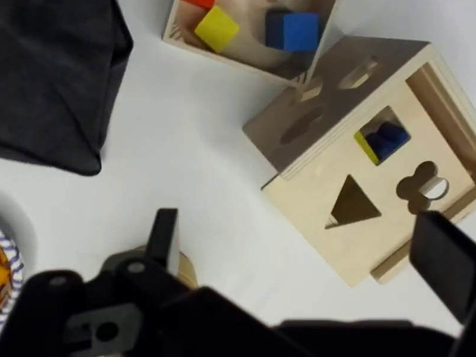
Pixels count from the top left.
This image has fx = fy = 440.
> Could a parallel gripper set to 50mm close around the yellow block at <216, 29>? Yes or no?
yes
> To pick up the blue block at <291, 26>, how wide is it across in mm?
32mm
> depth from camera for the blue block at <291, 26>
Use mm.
370mm
